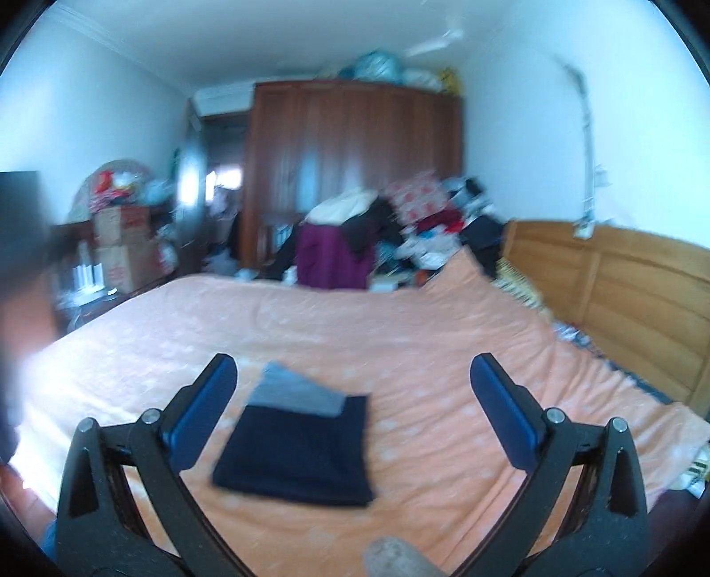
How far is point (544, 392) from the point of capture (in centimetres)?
53.7

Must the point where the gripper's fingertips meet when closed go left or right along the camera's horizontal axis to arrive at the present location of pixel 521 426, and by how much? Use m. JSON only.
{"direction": "right", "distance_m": 0.052}

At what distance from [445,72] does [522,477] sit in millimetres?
3069

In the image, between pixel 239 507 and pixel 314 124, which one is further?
pixel 314 124

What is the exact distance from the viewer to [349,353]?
808 millimetres

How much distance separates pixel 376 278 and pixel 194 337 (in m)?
1.233

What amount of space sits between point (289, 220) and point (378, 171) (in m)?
0.890

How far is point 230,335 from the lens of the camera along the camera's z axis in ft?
2.863

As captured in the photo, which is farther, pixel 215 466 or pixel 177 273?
pixel 177 273

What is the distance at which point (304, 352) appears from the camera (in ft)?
2.626

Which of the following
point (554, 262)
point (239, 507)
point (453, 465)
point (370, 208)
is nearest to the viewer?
point (239, 507)

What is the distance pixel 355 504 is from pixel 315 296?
3.470 ft

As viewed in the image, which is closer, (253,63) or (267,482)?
(267,482)

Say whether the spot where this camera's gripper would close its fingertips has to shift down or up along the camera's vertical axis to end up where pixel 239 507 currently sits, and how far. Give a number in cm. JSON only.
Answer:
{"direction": "down", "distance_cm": 29.2}

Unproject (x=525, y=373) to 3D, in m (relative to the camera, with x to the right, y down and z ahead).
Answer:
(0.485, 0.240, 0.617)

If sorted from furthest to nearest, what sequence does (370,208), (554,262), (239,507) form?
1. (370,208)
2. (554,262)
3. (239,507)

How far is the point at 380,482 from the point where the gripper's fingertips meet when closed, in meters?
0.370

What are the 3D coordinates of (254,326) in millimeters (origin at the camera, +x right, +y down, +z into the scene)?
(-339, 143, 957)

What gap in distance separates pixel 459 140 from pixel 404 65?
98.2 centimetres

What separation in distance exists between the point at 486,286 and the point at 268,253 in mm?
1810

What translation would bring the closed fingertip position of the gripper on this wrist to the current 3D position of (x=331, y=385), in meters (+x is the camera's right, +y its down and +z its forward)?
(-0.043, 0.204, 0.517)

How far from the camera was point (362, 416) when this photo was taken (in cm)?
52.0

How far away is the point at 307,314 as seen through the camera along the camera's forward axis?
1108 millimetres

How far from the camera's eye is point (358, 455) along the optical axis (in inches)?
16.12

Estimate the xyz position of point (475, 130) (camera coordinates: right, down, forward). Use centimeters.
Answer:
(110.6, -135.3, 192.8)

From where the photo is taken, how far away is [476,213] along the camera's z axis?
174.4 centimetres

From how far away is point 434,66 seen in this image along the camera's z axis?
6.636 feet
